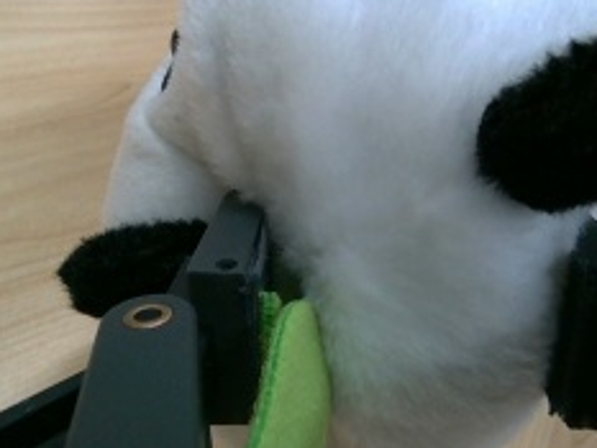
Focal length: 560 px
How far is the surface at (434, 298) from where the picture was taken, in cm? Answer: ~9 cm
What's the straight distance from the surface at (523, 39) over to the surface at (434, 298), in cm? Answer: ~4 cm
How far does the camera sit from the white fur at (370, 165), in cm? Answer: ~9 cm
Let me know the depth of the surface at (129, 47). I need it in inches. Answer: ~13 in
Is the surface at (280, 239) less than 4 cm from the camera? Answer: No
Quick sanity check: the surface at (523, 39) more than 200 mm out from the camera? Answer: No
